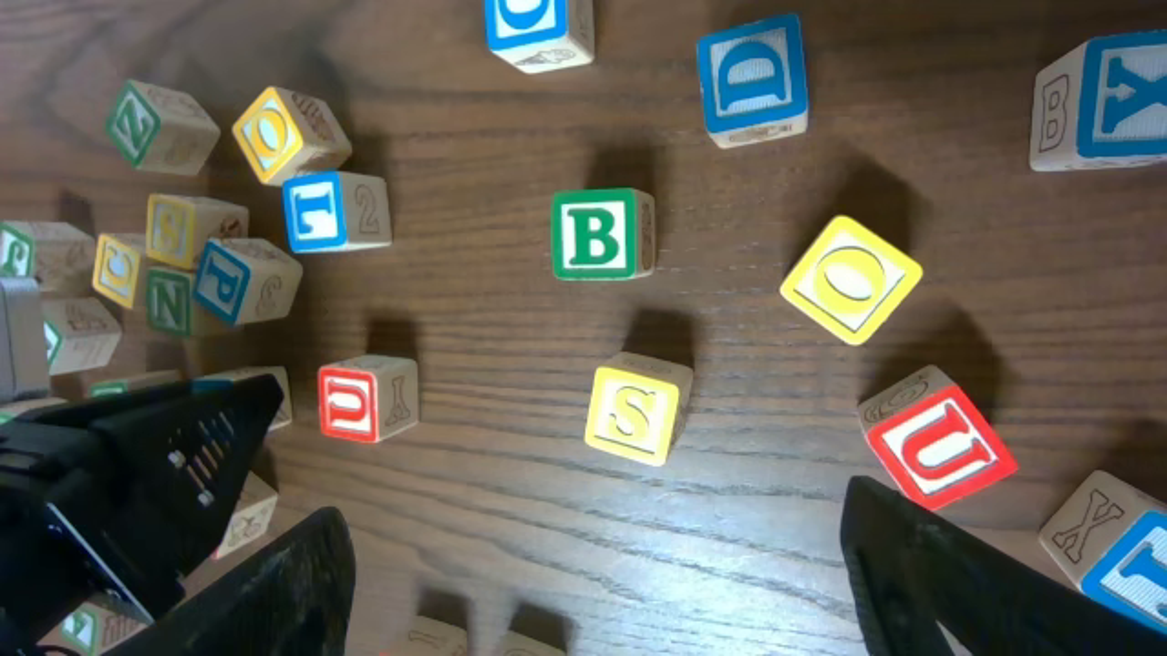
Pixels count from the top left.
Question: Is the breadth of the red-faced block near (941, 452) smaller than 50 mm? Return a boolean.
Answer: true

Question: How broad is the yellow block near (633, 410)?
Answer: about 29 mm

